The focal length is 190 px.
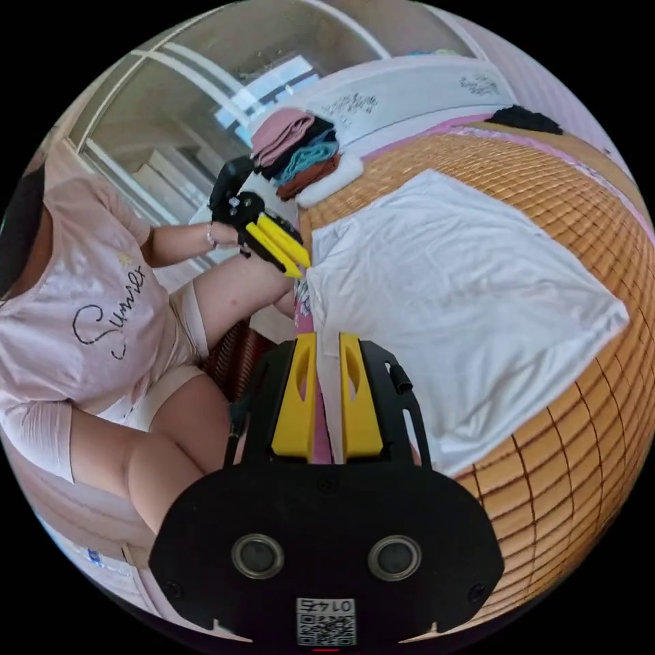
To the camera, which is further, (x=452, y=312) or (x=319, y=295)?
(x=319, y=295)

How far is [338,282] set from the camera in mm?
269

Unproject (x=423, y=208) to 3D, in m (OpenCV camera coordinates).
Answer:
(0.154, -0.206, 0.250)

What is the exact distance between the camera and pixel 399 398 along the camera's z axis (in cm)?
7.4

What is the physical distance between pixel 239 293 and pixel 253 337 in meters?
0.12

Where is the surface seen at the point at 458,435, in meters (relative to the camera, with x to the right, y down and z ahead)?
(0.094, 0.073, 0.108)

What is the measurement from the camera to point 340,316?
236 mm

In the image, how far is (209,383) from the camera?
337mm

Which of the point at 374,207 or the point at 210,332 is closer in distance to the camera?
the point at 374,207

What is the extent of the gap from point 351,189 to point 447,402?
0.61 metres

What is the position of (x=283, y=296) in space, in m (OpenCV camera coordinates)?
(-0.125, -0.105, 0.508)

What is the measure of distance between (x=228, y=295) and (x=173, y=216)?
8.170 feet

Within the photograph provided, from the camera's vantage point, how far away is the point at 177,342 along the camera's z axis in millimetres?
337

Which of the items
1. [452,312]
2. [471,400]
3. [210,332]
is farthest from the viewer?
[210,332]

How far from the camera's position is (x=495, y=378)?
0.361 feet

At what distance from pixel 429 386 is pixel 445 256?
0.15m

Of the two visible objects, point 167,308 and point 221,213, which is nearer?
point 221,213

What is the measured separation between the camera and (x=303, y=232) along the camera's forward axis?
18.82 inches

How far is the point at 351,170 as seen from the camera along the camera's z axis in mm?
485

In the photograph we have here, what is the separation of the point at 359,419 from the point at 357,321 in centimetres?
15.9

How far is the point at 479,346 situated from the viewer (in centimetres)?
13.0

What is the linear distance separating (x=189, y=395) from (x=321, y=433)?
0.27 m

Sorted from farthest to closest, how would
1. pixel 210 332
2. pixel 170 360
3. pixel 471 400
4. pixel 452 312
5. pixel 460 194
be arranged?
pixel 210 332, pixel 170 360, pixel 460 194, pixel 452 312, pixel 471 400
